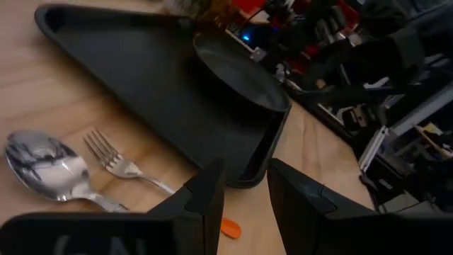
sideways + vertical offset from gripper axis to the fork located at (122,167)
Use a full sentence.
To center the fork located at (122,167) on the tool axis, the gripper moves 11.6 cm left and 5.8 cm down.
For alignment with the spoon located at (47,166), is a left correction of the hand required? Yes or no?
Yes.
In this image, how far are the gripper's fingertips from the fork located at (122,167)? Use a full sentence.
Right now, the fork located at (122,167) is 16.7 cm from the gripper tips.
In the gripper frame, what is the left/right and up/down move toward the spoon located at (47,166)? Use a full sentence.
In the gripper's own frame, pointing the fingers straight at the spoon located at (47,166) calls for a shift of 15.2 cm left and 3.3 cm down.
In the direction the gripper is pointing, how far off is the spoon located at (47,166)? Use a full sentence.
Only counting the approach direction, the spoon located at (47,166) is forward of the fingertip plane by 6.1 cm.
